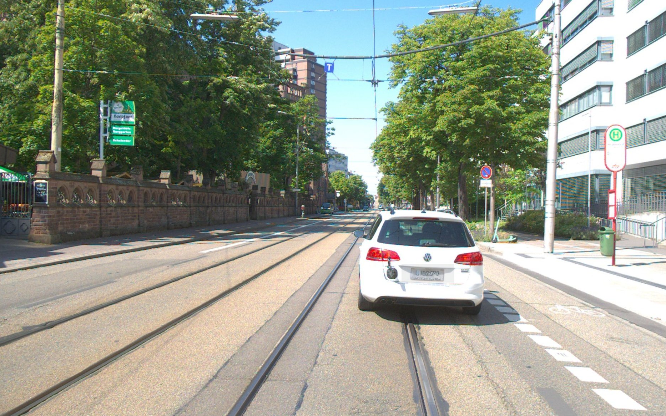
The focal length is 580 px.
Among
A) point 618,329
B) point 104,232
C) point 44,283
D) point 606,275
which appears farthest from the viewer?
point 104,232

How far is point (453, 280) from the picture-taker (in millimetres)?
7108

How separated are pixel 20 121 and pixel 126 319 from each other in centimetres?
2549

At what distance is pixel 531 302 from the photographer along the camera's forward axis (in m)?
9.69

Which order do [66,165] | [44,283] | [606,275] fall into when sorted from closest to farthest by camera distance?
1. [44,283]
2. [606,275]
3. [66,165]

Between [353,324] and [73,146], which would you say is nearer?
[353,324]

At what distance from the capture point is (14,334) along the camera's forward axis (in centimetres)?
679

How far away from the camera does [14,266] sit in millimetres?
13331

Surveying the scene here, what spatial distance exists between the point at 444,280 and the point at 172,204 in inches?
963

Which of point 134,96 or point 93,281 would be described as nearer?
point 93,281

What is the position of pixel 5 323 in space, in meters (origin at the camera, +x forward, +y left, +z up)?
(7.30, 4.11, -1.37)

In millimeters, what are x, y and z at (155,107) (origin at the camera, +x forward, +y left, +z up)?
(25450, 7806, 4201)

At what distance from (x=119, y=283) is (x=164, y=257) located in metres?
5.92

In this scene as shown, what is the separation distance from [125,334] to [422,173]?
167 feet

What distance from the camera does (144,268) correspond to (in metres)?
13.6

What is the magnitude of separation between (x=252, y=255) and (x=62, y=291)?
303 inches

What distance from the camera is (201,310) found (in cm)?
845

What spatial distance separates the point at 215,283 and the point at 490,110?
18458 millimetres

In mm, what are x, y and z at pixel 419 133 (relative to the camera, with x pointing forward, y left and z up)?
(37923, -5697, 4670)

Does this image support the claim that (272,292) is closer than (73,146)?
Yes

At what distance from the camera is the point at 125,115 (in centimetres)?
2360

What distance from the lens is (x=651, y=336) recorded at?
7374 millimetres

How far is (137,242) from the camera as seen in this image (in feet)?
70.6
